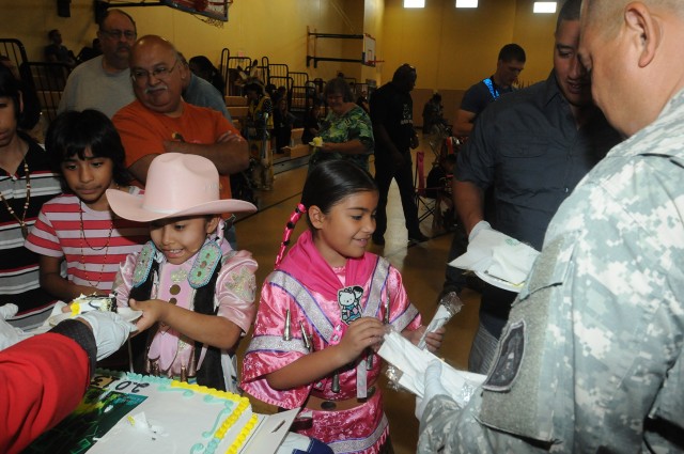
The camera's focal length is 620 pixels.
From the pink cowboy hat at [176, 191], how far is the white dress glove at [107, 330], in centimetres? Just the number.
53.6
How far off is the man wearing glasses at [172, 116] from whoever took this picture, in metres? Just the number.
2.067
